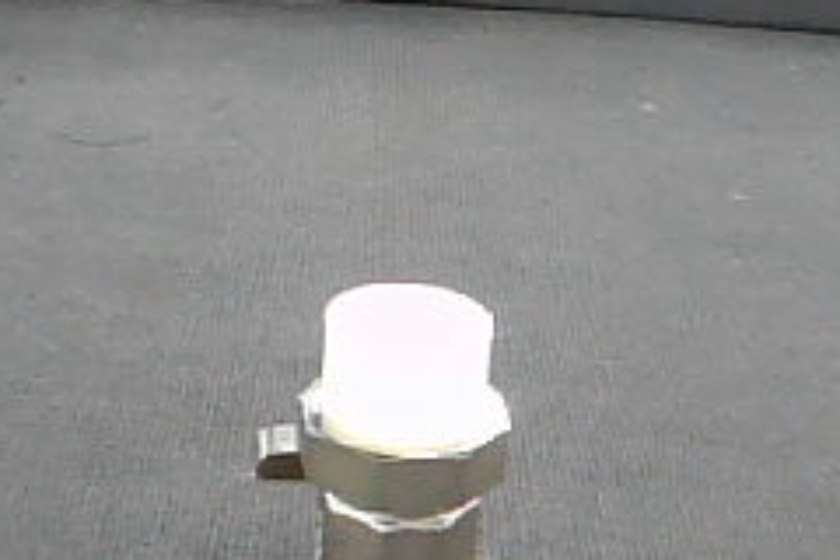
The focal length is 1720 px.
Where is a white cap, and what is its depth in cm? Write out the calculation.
Pixel: (407, 390)
Edge pixels: (323, 369), (488, 369)
Size in the image = 488 - 323 = 165 px
True size ≈ 3.0 cm
Depth = focal length · true size / size in the image = 1720 · 3.0 / 165 = 31.3 cm
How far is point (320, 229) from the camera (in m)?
0.61
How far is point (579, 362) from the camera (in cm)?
51.9
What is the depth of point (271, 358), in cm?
50.9
